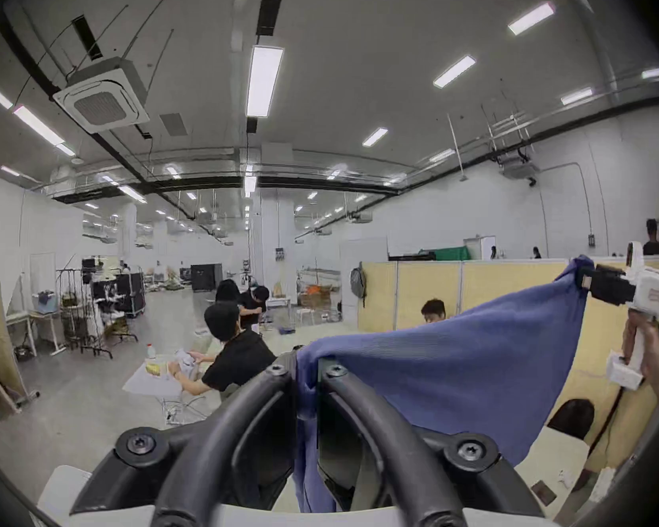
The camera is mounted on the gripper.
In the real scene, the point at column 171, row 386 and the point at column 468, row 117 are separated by 807 centimetres, point to point.
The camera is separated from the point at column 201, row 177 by 530 centimetres.
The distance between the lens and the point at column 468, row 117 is 489 centimetres.
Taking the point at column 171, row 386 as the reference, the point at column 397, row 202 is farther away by 787 centimetres.
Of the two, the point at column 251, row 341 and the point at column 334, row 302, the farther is the point at column 334, row 302.
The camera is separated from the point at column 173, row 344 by 348 centimetres.
